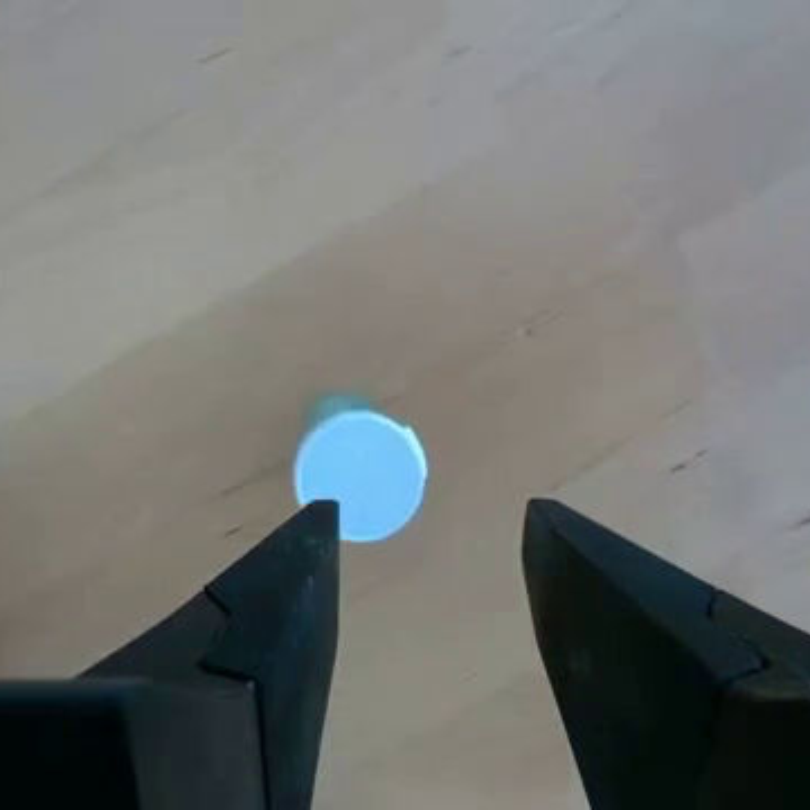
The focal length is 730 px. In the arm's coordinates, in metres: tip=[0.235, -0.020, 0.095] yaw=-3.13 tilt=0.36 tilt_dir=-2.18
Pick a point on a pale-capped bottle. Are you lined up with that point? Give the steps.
Pale-capped bottle: at (361, 471)
Spot straight below the gripper: (365, 496)
Gap right in the picture ≈ -0.001 m
Gap up in the picture ≈ 0.005 m
Picture right, in the arm's axes = (cos(yaw), sin(yaw)) = (cos(-3.13), sin(-3.13)) = (-1.000, -0.012)
Picture up, in the arm's axes = (-sin(yaw), cos(yaw)) = (0.012, -1.000)
Move = gap right * picture right + gap up * picture up = -0.001 * (-1.000, -0.012) + 0.005 * (0.012, -1.000) = (0.001, -0.005) m
Target = tip + move = (0.235, -0.020) + (0.001, -0.005) = (0.236, -0.025) m
Distance to move = sqrt(0.001^2 + (-0.005)^2) = 0.005 m
Lined up (within 0.02 m)? 0.005 < 0.02, so yes
